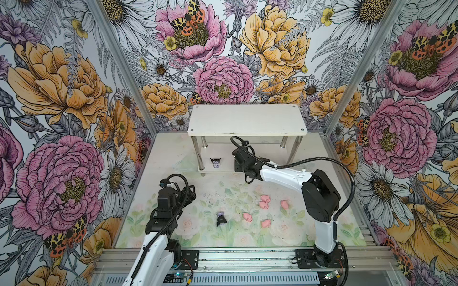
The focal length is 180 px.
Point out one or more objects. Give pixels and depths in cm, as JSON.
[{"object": "purple black-eared figure toy", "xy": [216, 162], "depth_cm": 92.7}, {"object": "black purple figure toy", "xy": [221, 219], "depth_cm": 83.8}, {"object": "aluminium base rail", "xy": [227, 259], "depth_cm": 76.7}, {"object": "white two-tier shelf", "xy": [204, 121], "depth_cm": 79.6}]
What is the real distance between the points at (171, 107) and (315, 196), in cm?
95.4
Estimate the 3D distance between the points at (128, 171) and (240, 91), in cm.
74.7
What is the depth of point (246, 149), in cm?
72.9
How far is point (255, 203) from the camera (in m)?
0.916
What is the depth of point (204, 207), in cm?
89.7
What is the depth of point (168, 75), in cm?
96.0
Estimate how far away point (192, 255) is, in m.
0.761
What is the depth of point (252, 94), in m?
1.055
